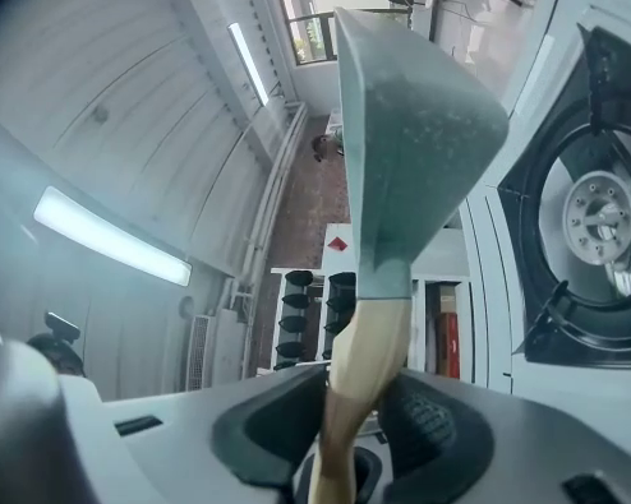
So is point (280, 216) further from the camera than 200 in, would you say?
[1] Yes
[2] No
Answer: 2
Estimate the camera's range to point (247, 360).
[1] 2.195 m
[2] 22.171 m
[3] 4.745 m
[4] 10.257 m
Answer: 1
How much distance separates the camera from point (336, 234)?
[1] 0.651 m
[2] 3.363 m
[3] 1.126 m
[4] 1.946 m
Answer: 4
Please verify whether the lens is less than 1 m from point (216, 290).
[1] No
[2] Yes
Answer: 1
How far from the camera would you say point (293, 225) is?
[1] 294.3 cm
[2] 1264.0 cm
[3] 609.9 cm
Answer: 1
